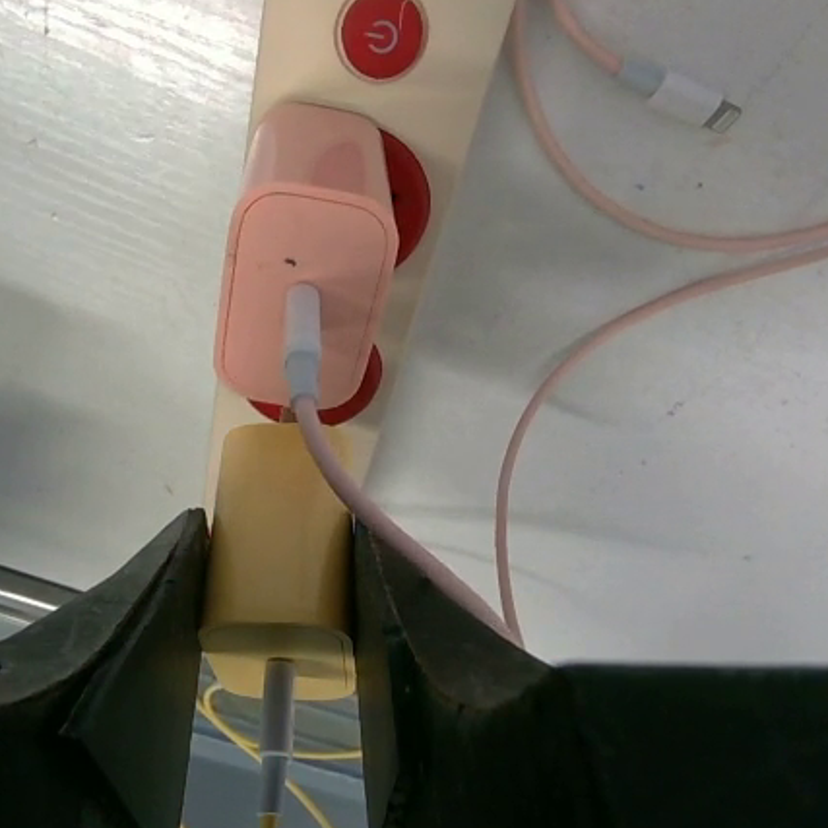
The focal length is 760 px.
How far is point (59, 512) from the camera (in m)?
0.288
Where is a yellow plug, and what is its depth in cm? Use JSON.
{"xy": [266, 536], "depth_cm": 12.7}
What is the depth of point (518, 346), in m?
0.217
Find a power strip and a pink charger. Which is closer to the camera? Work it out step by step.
Power strip: at (400, 51), depth ≈ 14.3 cm
Pink charger: at (315, 216), depth ≈ 11.9 cm
Comparison: 11.9 < 14.3
Closer: pink charger
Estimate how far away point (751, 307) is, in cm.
20.2
